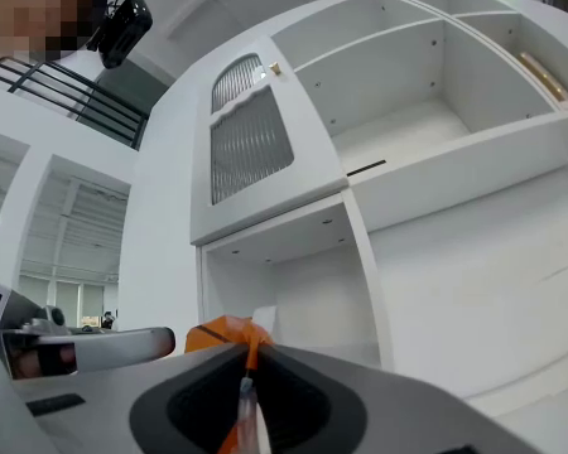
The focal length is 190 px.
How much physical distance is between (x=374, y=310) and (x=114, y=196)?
2.460m

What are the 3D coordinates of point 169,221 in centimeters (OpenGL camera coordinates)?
(-58.6, 3.8, -87.4)

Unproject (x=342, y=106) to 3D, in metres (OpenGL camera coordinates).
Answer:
(0.160, 0.317, -0.460)

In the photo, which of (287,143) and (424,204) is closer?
(287,143)

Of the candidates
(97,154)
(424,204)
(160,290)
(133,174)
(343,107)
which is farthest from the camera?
(133,174)

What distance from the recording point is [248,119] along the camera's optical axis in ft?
1.209

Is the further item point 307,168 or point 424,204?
point 424,204

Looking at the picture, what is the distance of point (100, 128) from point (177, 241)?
200.7 centimetres

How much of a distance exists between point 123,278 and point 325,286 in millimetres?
1410

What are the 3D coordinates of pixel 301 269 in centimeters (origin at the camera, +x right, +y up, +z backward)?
(4.5, -10.7, -47.6)

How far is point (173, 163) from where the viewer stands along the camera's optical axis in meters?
1.047

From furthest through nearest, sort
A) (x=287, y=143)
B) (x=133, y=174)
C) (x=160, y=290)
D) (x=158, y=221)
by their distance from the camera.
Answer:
(x=133, y=174) → (x=158, y=221) → (x=160, y=290) → (x=287, y=143)

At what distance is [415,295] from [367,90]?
19.43 inches

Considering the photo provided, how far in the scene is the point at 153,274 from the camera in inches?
32.58

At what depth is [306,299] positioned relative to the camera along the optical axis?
0.447 metres

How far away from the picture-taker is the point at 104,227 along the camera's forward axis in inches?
84.42

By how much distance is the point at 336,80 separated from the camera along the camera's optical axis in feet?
1.280

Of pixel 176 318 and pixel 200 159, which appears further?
pixel 176 318

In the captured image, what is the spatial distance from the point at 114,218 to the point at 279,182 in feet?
9.748

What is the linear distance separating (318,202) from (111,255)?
4.468 meters

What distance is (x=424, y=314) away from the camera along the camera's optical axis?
33.1cm

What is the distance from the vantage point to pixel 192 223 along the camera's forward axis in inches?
13.58

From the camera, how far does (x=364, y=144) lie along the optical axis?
500 millimetres
